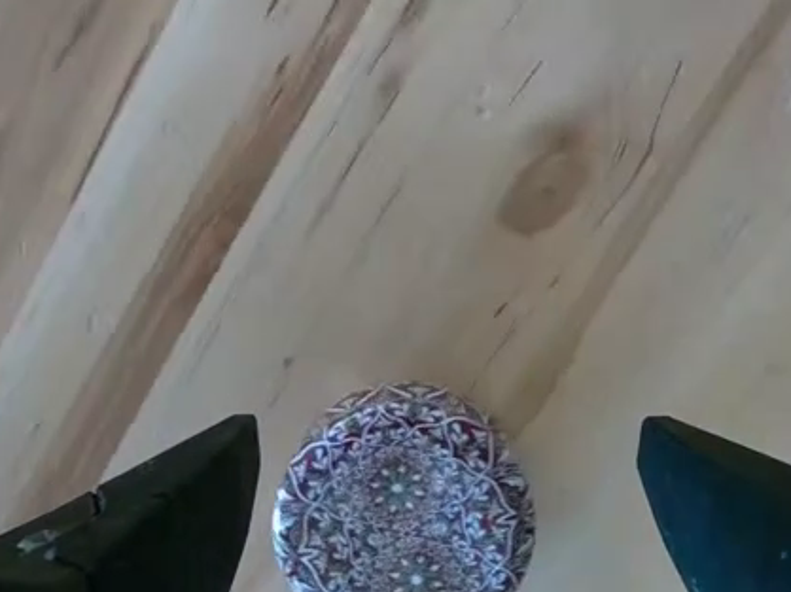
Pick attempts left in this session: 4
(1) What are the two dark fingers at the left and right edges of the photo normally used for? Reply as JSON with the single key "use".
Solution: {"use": "grasping objects"}
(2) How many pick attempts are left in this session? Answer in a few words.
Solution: 4 pick attempts
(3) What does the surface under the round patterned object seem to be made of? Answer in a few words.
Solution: Wood
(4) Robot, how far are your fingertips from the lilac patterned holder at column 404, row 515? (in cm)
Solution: 3.9 centimeters
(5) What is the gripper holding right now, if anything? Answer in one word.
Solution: Nothing
